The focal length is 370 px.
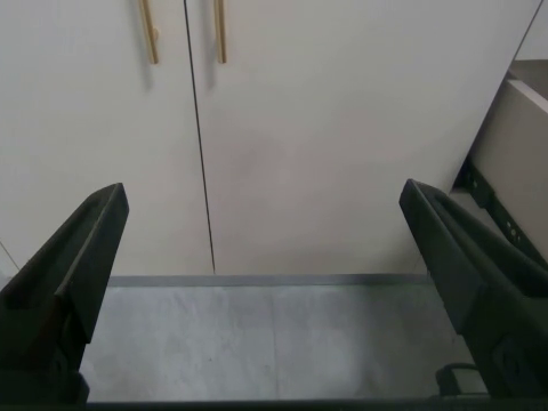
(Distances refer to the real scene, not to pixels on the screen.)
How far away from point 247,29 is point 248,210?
29.0cm

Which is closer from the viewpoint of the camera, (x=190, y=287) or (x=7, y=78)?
(x=7, y=78)

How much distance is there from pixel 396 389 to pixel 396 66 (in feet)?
1.831

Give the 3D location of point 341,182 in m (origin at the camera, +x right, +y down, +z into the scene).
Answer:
(0.105, -0.038, 0.602)

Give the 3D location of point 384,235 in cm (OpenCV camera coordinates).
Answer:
(19.9, 5.5, 70.3)

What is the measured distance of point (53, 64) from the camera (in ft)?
1.388

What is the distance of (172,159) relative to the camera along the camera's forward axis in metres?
0.537

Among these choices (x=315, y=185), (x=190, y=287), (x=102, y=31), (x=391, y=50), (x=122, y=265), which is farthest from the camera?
(x=190, y=287)

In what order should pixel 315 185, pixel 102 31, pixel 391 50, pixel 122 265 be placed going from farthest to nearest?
pixel 122 265
pixel 315 185
pixel 391 50
pixel 102 31

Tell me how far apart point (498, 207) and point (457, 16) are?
0.272 meters

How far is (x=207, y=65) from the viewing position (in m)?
0.448

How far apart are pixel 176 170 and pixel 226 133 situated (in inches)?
3.94

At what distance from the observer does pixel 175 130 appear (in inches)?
19.85

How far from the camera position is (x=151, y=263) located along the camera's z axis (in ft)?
2.274

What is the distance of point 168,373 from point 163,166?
404 mm

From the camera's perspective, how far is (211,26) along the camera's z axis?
41.8 centimetres

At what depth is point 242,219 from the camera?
2.096 feet

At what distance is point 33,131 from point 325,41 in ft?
1.319

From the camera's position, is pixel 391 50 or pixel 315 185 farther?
pixel 315 185

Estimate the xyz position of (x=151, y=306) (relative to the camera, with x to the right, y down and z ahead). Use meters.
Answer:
(-0.266, 0.218, 0.780)

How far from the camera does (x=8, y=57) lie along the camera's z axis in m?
0.412

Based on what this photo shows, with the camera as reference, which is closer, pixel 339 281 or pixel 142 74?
pixel 142 74

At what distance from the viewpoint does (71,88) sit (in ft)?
1.465
